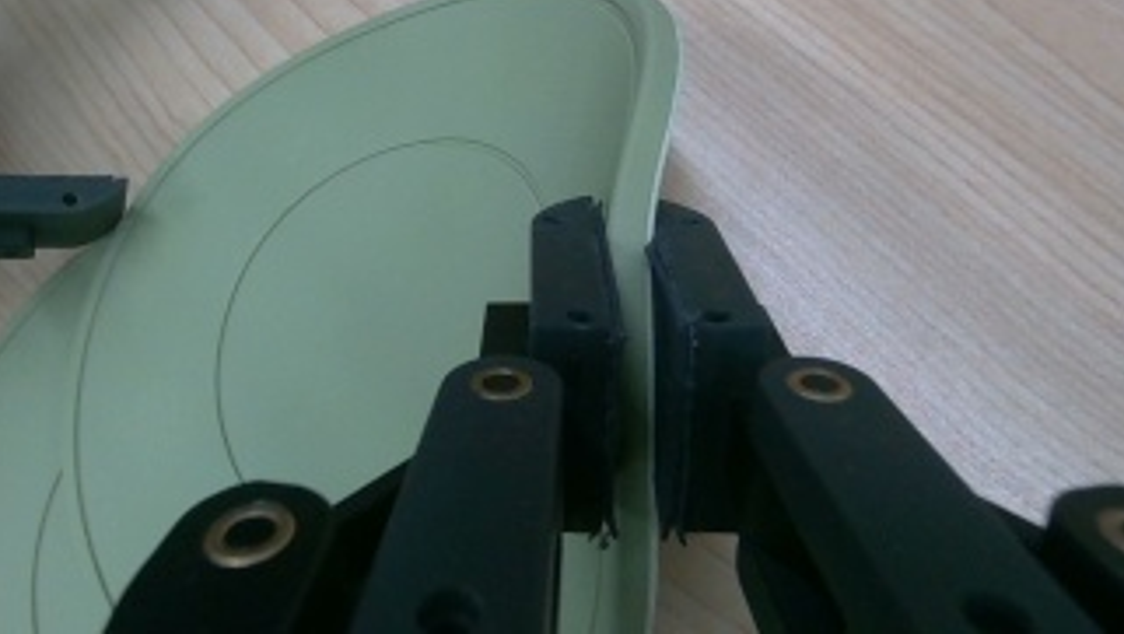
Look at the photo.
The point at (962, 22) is 0.0 centimeters above the table.
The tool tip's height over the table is 5.0 centimeters.
